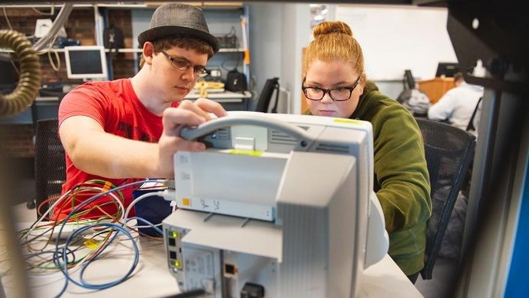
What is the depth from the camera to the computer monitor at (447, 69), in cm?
459.8
